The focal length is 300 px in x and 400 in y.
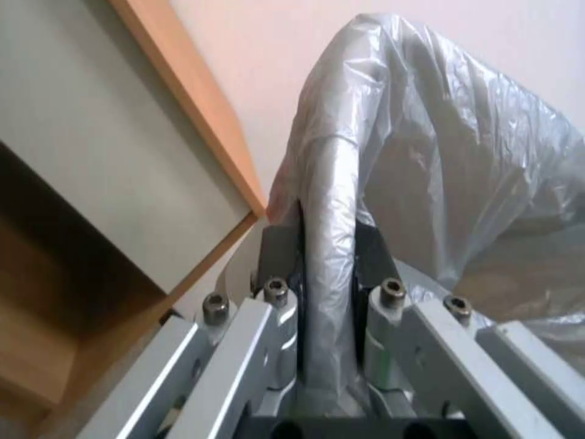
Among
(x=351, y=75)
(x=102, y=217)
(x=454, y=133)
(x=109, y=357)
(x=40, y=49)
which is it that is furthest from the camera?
(x=109, y=357)

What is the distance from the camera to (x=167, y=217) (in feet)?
1.082

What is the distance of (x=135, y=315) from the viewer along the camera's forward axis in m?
0.444

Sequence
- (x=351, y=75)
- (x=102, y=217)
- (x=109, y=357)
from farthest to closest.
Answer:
(x=109, y=357) → (x=102, y=217) → (x=351, y=75)

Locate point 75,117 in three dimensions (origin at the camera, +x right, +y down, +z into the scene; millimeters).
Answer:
(-197, -69, 266)

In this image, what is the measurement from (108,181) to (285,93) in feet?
1.410

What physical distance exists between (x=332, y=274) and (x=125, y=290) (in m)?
0.508

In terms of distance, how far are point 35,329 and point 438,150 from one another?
21.46 inches

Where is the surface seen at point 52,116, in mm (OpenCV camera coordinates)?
(-214, -69, 260)

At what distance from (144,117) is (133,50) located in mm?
45

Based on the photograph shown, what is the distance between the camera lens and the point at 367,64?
12.2 cm

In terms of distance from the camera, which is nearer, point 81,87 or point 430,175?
point 430,175

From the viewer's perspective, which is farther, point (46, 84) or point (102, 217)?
point (102, 217)

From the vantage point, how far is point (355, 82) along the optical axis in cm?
11.9

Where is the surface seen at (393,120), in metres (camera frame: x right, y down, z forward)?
(0.052, -0.038, 0.152)

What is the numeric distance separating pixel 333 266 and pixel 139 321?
41.5 centimetres

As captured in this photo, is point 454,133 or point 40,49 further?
point 40,49

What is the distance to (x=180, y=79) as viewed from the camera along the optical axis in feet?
0.886

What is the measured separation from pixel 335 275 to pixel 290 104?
23.39 inches

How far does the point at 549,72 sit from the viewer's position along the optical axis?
2.539ft

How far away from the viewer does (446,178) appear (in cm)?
17.5

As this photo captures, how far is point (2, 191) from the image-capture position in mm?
485

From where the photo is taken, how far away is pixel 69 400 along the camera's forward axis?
41.1 cm
